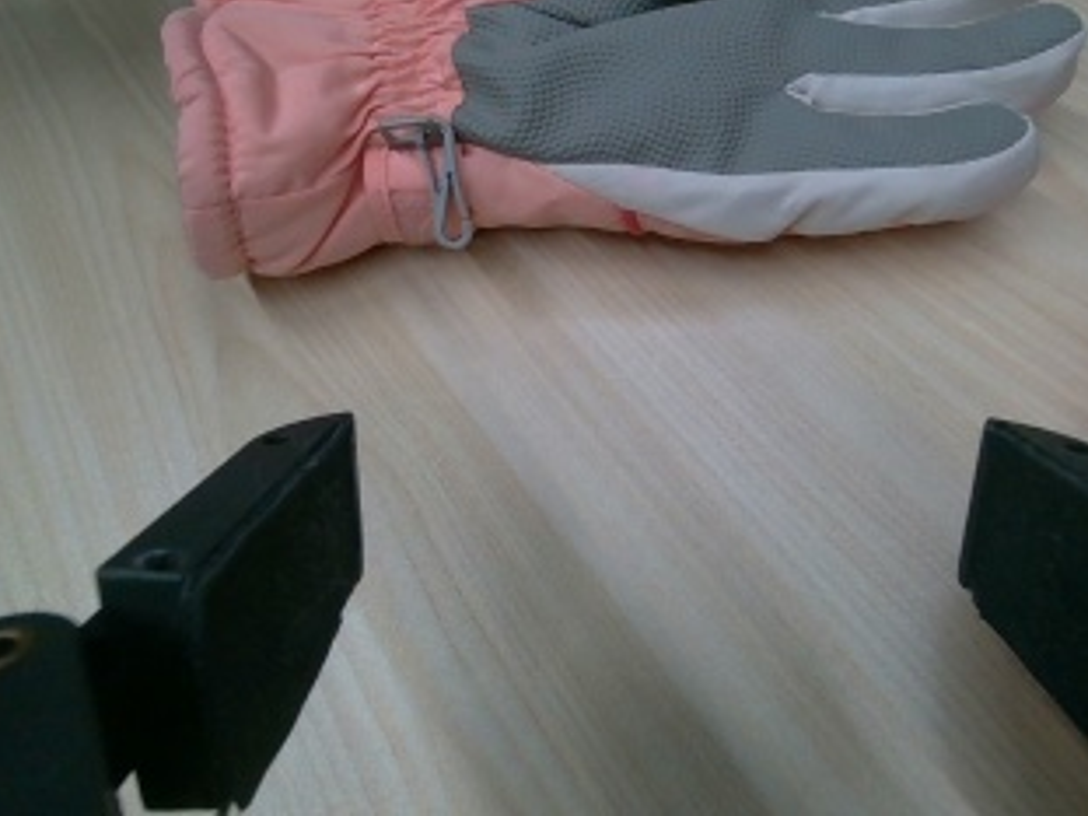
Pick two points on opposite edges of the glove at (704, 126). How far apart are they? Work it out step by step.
Actual size ≈ 18.2 cm
Opposite edges: (176, 126), (1033, 126)
Size in the image = 1033 − 176 = 857 px
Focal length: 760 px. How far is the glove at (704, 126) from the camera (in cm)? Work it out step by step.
Depth = focal length × actual size / size in the image = 760 × 18.2 / 857 = 16.1 cm
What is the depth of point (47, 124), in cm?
23.4
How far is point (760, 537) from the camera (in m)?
0.15
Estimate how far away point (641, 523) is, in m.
0.15
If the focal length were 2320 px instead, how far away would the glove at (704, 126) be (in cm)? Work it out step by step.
Depth = focal length × actual size / size in the image = 2320 × 18.2 / 857 = 49.3 cm
